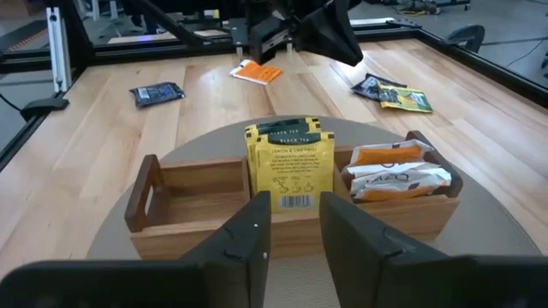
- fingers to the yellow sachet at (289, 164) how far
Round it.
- 5 inches in a straight line.
